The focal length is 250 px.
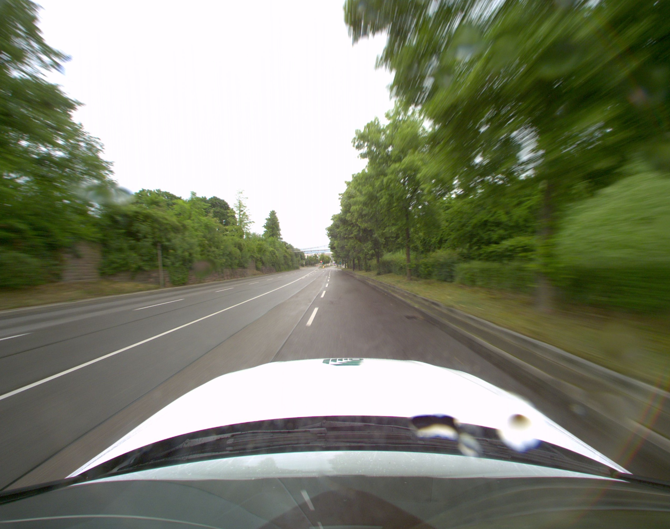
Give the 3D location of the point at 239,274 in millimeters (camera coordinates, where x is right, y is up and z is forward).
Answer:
(-11944, -1349, 29834)

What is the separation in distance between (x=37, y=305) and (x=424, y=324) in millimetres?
13662

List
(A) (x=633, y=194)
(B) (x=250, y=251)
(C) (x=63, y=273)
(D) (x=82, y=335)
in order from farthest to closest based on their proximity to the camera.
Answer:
(B) (x=250, y=251), (C) (x=63, y=273), (A) (x=633, y=194), (D) (x=82, y=335)

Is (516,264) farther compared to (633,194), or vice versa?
(633,194)

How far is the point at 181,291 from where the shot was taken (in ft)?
51.9

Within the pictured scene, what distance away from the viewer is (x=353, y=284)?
19.4m

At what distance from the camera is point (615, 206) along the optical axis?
10764 mm

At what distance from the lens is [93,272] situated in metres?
13.7

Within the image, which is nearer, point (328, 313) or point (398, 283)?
point (328, 313)

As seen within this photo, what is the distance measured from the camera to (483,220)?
14.5m

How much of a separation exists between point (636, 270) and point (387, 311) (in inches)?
212

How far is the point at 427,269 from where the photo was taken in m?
13.4

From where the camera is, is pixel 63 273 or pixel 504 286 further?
pixel 63 273

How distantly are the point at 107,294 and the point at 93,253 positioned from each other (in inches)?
139

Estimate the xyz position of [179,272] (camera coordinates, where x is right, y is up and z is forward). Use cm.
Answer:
(-1140, -65, 1784)

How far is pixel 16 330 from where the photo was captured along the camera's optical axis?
6368 millimetres

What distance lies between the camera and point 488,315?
5356mm

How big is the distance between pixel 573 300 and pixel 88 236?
2115 cm

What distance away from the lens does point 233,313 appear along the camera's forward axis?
8300mm

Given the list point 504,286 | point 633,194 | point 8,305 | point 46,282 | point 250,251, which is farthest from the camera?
point 250,251

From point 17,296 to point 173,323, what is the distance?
8118mm

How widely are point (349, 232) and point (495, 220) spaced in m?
11.8

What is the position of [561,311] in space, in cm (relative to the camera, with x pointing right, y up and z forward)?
(435, -94, 491)
